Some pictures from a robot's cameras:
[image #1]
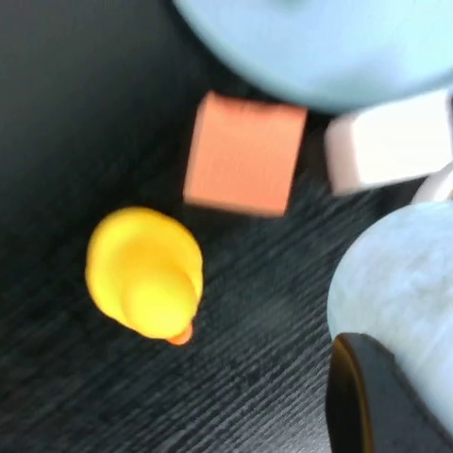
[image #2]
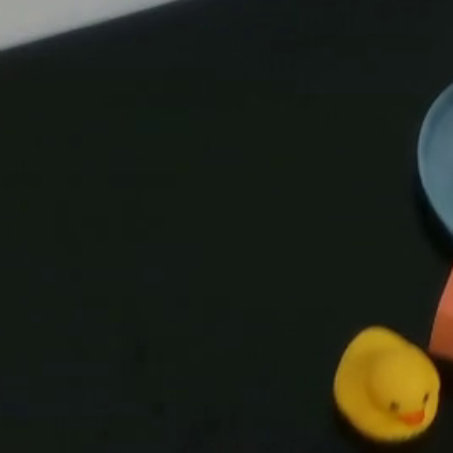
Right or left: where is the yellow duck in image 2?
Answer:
right
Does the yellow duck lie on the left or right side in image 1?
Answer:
left
